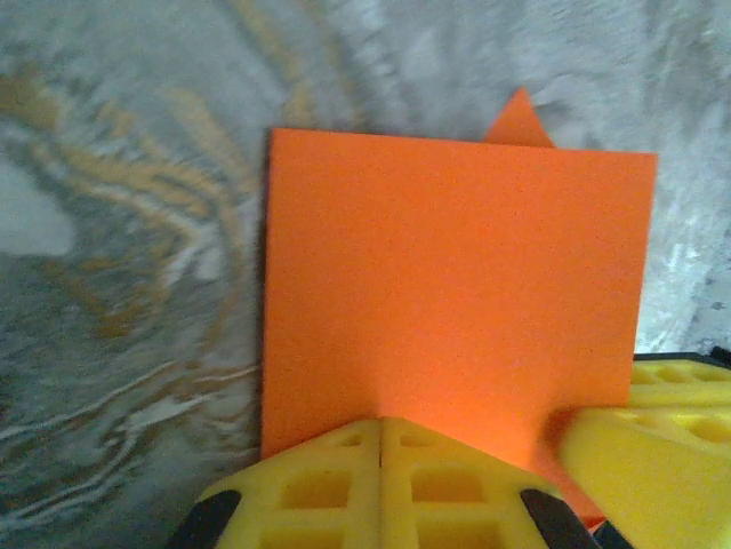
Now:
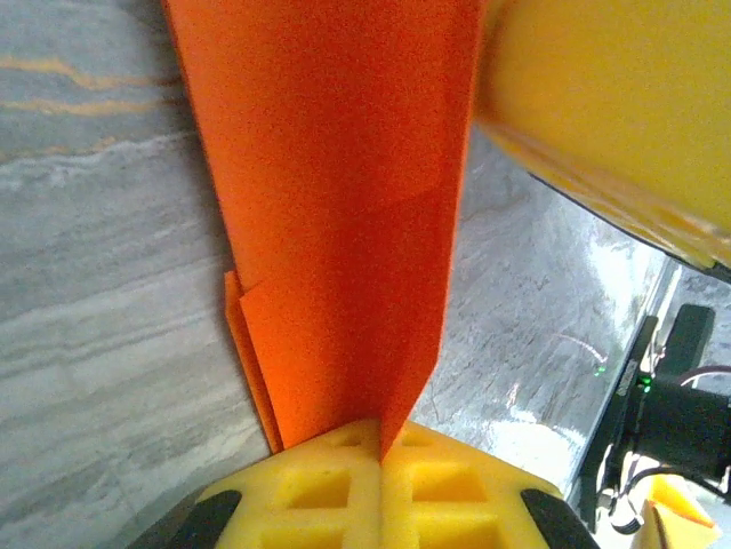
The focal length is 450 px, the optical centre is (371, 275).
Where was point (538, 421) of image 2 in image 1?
hidden
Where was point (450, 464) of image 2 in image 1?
moved
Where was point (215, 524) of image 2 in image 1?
on the gripper
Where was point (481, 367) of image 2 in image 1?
hidden
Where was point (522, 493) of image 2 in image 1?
on the gripper
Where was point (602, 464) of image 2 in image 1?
out of view
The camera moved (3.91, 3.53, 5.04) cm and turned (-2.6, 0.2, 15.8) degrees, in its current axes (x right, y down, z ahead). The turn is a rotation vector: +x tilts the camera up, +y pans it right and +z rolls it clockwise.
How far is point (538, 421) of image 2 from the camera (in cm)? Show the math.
Match in image 1: hidden, so can't triangulate
Depth ≈ 19.6 cm
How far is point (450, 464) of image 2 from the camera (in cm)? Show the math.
Match in image 1: it moved, so can't triangulate
Depth ≈ 7.1 cm
